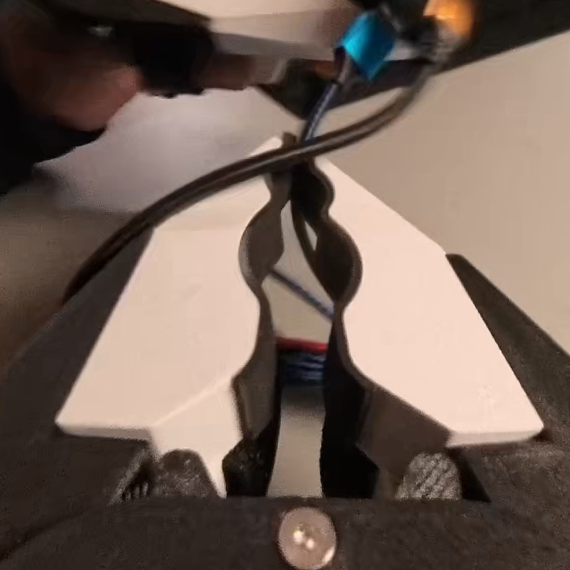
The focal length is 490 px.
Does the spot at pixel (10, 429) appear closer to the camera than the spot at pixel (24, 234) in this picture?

yes

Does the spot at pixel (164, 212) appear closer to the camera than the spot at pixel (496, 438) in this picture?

no

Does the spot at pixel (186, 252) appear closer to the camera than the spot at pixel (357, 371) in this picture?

no

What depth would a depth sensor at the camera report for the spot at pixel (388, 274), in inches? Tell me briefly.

Estimated at 3.6 inches.

